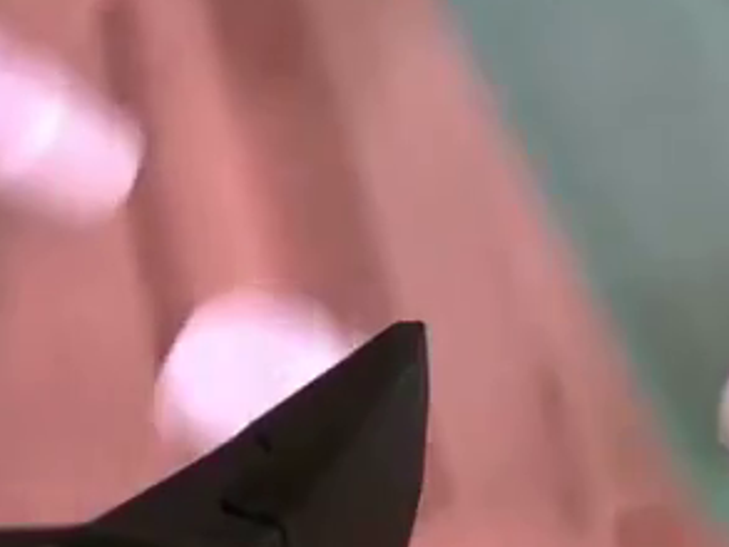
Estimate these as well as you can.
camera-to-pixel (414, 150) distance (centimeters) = 29.7
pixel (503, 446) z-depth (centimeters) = 26.4
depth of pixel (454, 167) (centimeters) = 29.1
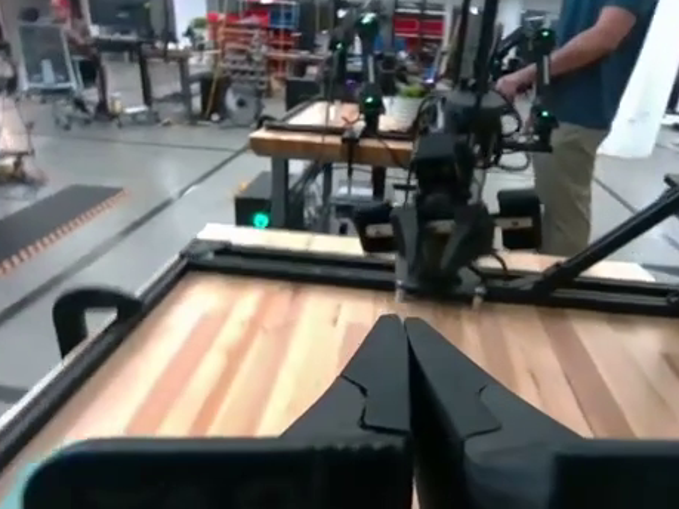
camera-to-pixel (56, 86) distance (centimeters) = 509.9
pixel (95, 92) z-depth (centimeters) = 547.7
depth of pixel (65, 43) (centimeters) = 505.0
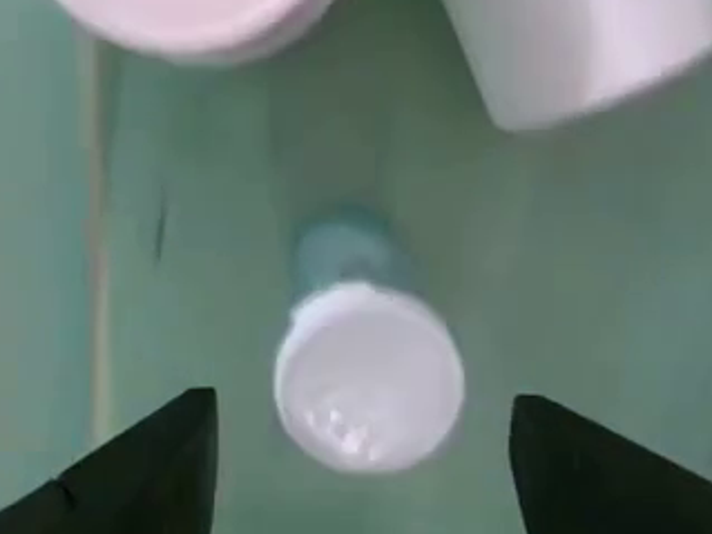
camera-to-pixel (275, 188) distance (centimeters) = 15.4
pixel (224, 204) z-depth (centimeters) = 15.5
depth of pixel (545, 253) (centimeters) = 16.3
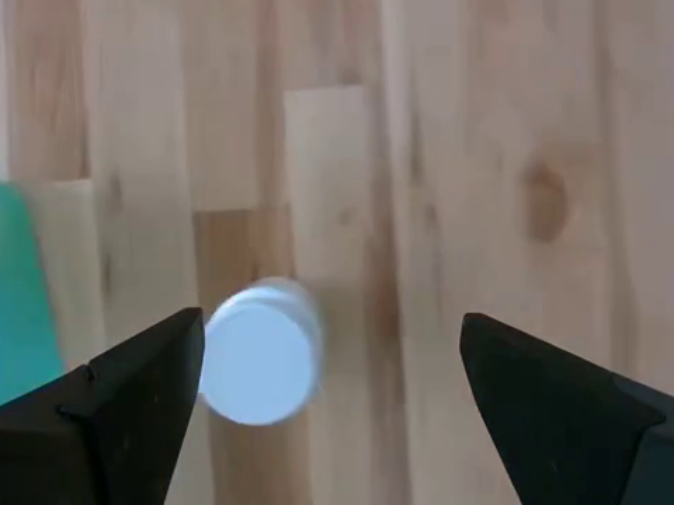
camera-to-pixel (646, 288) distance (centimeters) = 21.0
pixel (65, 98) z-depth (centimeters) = 19.6
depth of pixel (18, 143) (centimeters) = 19.5
